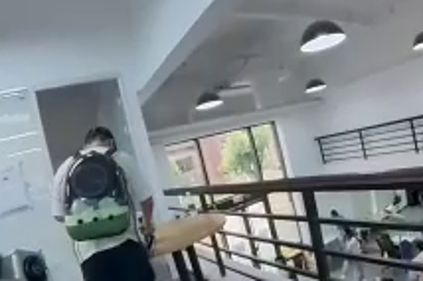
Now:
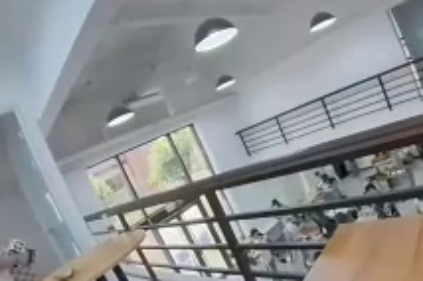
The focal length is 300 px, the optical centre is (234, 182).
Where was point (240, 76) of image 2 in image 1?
[331, 82]
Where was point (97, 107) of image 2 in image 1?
[189, 89]
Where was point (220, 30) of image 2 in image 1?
[328, 34]
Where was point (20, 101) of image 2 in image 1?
[124, 71]
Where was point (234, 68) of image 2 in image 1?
[327, 73]
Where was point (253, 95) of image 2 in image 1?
[341, 104]
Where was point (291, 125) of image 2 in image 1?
[374, 141]
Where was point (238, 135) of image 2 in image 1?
[317, 141]
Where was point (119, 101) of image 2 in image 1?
[210, 87]
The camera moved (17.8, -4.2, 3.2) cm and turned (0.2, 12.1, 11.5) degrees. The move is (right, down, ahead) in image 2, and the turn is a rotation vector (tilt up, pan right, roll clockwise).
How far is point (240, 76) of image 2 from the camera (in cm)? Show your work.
In image 1: (331, 82)
Lens distortion: too large to triangulate
Depth by eye: about 705.0 cm
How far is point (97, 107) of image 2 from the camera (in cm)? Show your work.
In image 1: (189, 89)
Lens distortion: too large to triangulate
Depth by eye: about 503.7 cm
